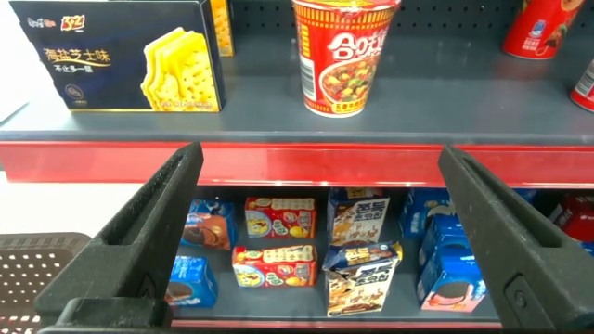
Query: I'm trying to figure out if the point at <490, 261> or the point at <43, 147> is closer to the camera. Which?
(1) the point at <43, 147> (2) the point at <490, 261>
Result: 2
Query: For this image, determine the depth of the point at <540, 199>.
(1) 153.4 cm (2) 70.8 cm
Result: 2
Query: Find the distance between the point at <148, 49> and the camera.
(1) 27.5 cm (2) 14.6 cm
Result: 1
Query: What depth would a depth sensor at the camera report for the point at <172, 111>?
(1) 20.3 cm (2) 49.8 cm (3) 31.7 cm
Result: 3
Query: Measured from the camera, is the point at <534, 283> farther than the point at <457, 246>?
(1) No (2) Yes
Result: 1
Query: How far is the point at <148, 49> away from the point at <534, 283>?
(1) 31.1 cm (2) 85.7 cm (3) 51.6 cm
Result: 1
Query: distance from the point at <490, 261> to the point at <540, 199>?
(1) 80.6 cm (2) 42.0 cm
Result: 1
